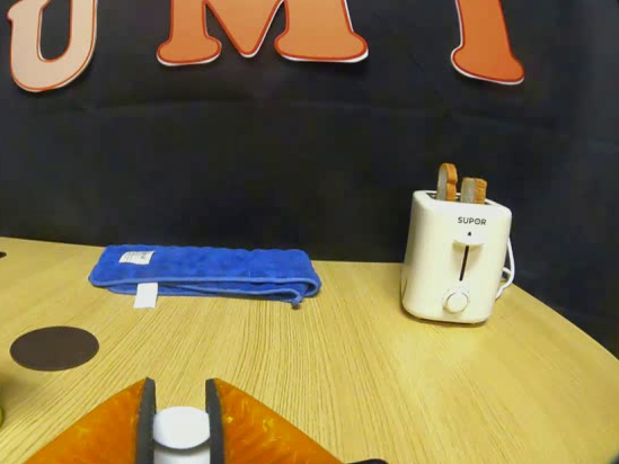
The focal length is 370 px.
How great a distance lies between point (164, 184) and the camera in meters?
0.67

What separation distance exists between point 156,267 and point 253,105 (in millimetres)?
375

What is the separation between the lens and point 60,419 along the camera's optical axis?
0.20m

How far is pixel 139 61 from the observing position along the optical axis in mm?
594

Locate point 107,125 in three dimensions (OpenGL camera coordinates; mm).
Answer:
(-399, 255, -629)

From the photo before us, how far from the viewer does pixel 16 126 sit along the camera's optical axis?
62.1 centimetres

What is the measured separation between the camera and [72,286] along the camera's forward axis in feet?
1.56

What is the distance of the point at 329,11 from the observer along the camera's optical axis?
570mm

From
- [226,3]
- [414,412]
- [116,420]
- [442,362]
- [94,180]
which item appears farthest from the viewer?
[94,180]

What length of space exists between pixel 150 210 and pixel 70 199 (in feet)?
0.68

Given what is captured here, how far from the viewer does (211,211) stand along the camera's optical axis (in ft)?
2.25

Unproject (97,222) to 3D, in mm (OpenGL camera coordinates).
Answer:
(-454, 23, -687)

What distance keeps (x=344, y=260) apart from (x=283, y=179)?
8.42 inches

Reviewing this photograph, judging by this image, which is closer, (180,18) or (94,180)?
(180,18)

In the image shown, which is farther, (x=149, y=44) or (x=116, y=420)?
(x=149, y=44)

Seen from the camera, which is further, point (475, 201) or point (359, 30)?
point (359, 30)

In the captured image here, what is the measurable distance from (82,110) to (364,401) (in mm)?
773

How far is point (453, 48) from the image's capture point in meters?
0.57

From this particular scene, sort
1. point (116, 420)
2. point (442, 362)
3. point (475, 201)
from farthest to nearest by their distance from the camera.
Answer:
point (475, 201) > point (442, 362) > point (116, 420)

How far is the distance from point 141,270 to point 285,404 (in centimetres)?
37.2

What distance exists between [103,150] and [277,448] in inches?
29.01

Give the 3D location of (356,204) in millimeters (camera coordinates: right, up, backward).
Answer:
(91, 57, -682)

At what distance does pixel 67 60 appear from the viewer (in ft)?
1.91
